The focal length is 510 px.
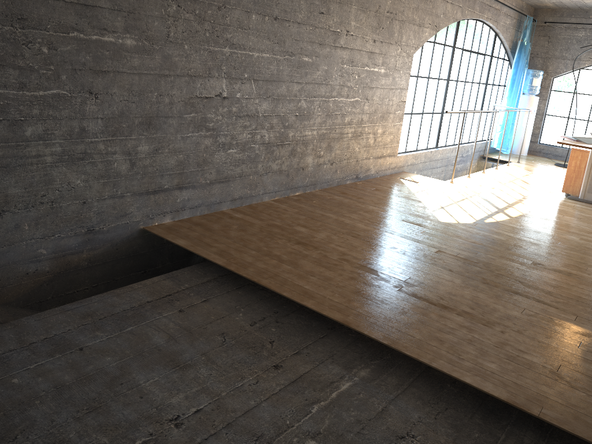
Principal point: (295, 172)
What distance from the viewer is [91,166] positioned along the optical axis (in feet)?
9.66

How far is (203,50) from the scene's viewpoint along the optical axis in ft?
11.1

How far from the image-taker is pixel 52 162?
2.76 metres

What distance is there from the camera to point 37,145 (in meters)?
2.68

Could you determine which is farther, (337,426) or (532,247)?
(532,247)

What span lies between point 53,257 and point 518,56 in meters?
7.82

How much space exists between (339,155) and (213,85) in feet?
6.02

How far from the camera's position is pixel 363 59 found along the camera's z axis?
4951 mm

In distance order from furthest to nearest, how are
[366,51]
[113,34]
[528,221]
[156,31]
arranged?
[366,51] → [528,221] → [156,31] → [113,34]

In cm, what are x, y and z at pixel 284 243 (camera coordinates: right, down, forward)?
(-7, 47, 334)

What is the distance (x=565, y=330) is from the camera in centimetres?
258

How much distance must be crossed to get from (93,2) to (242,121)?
54.9 inches

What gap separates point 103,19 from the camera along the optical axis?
280cm

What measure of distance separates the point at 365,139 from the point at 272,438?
153 inches

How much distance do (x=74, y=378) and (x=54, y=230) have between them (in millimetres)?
1169

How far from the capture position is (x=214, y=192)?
148 inches

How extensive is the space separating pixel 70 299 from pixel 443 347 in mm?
2135

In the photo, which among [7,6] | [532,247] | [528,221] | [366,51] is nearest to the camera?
[7,6]

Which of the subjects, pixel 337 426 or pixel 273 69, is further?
pixel 273 69

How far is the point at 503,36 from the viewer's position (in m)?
7.94

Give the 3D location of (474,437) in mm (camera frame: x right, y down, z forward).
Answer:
(646, 961, 1847)

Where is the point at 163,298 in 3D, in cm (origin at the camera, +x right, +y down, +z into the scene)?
(-68, 64, 260)

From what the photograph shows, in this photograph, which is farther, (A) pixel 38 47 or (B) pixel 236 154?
(B) pixel 236 154
